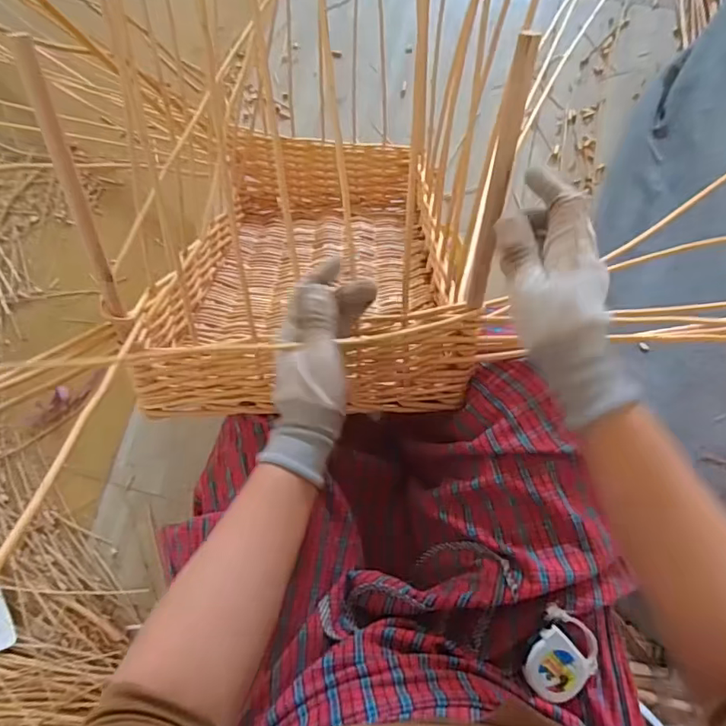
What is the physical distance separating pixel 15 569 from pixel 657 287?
1.144 meters

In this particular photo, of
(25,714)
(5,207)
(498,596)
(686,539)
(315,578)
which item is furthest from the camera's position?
(5,207)

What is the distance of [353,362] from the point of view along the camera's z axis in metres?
0.538

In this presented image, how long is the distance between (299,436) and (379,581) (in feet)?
0.531

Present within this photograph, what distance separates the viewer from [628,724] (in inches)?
17.68

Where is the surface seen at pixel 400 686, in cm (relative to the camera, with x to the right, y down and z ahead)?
(3.0, 25.4, 41.2)

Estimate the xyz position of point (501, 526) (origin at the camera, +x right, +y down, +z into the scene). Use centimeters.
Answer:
(12.8, 15.1, 48.4)

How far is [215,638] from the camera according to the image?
1.180ft

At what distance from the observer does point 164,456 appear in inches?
37.01

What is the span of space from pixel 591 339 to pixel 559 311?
0.033 m

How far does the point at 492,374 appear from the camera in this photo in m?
0.521

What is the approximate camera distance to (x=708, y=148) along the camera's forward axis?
0.942 meters

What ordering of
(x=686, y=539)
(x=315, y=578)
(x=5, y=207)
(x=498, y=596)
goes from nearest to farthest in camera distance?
1. (x=686, y=539)
2. (x=498, y=596)
3. (x=315, y=578)
4. (x=5, y=207)

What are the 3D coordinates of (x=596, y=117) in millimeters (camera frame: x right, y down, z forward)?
(451, -474, 1012)

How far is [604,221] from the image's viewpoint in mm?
917

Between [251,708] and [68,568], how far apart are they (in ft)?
1.913

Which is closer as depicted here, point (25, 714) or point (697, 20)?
point (25, 714)

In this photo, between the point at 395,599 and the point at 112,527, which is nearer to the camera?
the point at 395,599

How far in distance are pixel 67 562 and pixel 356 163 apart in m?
0.833

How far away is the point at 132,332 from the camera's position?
0.504 metres

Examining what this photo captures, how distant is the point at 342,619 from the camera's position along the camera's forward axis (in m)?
0.491

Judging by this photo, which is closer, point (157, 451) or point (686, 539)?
point (686, 539)

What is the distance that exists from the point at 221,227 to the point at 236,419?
1.119ft
